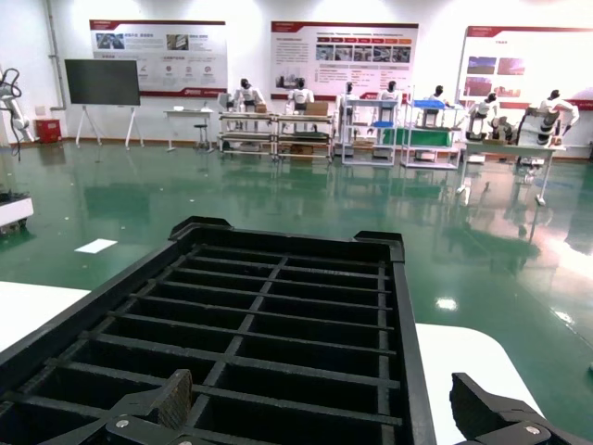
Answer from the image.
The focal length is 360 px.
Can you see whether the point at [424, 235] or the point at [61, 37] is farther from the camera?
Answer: The point at [61, 37], it's more distant.
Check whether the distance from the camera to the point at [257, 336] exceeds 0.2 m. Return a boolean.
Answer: true
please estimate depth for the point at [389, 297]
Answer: Somewhere near 0.43 m.
